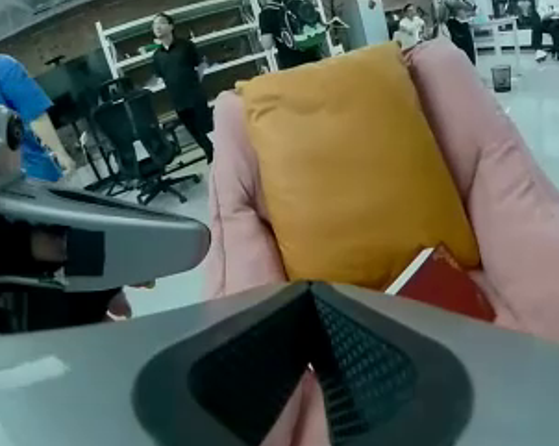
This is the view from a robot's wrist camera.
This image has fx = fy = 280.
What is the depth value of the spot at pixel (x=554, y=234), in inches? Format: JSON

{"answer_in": 12}

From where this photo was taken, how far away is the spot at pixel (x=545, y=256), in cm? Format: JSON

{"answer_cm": 30}

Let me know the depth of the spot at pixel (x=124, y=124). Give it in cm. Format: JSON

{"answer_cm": 202}

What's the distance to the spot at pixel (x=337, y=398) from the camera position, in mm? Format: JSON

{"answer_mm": 96}

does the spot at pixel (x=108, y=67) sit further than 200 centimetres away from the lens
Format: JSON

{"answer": true}

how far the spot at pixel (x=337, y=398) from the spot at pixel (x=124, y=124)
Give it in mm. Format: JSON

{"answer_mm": 2428}

